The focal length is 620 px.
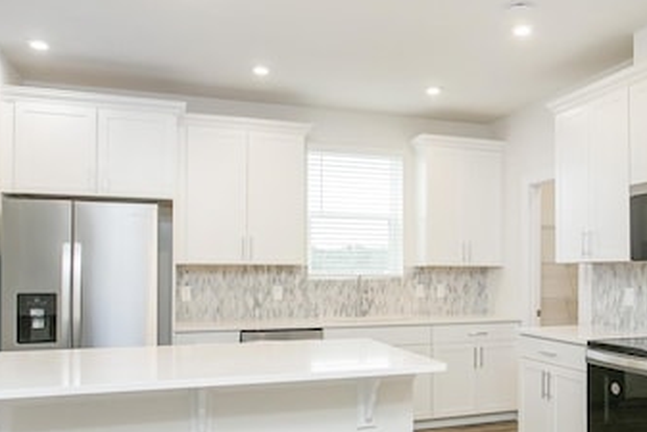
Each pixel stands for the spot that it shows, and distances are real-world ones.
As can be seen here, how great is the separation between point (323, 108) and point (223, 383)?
12.3 ft

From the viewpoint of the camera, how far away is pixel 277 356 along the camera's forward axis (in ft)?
9.61

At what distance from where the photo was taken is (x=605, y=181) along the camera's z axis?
12.4ft

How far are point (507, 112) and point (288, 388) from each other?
12.8 ft

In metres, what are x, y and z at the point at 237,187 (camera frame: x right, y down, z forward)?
(-0.67, -0.22, 5.20)

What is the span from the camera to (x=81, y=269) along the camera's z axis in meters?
4.44

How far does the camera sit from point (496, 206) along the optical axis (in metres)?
5.73

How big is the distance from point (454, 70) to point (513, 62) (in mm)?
444

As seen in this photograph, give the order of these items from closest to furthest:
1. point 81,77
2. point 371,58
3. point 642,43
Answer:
point 642,43, point 371,58, point 81,77

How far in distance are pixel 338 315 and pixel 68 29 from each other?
3.01m

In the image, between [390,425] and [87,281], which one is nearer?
[390,425]

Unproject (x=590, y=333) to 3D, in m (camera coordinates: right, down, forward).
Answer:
(1.75, 0.77, 3.84)

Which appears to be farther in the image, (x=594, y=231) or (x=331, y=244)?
(x=331, y=244)

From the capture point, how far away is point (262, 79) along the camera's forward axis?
5.01 meters

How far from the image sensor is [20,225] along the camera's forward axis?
4448 millimetres

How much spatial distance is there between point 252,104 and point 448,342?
2.68 meters

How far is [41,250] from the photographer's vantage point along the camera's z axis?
443 cm

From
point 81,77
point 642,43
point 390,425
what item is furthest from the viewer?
point 81,77

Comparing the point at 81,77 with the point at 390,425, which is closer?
the point at 390,425

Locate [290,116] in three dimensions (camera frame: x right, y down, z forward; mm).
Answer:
(-261, -880, 5722)

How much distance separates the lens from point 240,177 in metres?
5.21

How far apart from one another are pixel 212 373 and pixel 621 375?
2.12 metres

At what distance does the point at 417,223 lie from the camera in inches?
228
